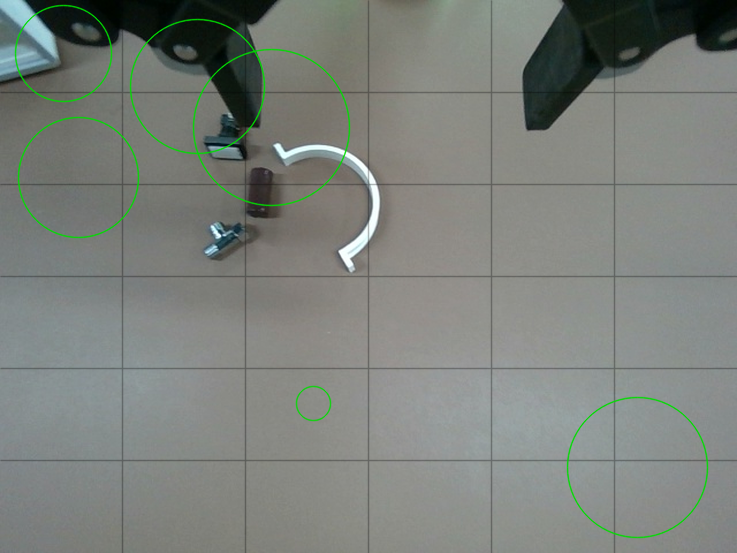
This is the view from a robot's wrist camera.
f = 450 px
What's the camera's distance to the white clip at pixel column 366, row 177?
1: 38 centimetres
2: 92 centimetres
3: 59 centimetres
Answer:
3
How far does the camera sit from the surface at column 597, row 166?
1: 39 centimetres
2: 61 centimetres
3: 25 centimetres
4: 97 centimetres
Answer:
2
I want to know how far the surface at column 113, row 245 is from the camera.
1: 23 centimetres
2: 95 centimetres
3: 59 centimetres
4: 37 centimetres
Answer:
3
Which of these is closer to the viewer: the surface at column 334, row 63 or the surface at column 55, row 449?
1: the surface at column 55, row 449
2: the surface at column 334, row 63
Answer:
1
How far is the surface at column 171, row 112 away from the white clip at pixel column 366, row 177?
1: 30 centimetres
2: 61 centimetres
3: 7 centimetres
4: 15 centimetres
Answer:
1
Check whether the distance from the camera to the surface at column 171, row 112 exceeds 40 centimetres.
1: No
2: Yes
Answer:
2
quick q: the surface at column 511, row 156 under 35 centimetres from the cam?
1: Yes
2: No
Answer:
2
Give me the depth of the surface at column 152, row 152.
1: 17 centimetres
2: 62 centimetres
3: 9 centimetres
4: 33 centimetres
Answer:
2
